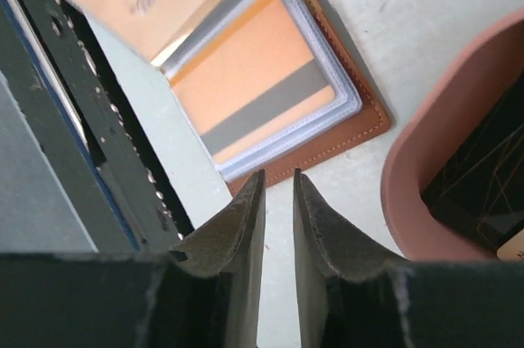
Give the straight-line distance between the pink tray at (485, 68) and the tool tip. Report lengths in cm. Roughly is fine.
8
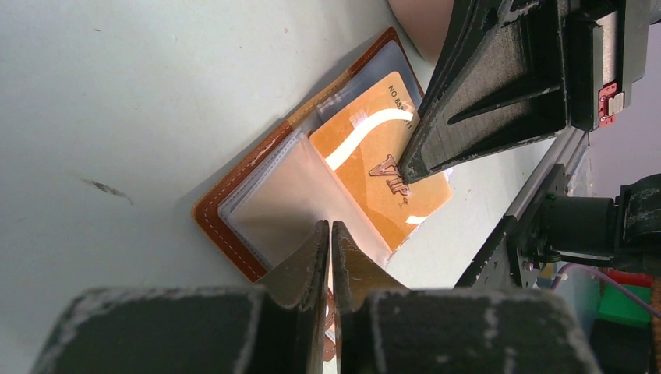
Give the straight-line distance between the yellow-orange card and the tool tip. Report lengths in cm. Roughly is fine.
4
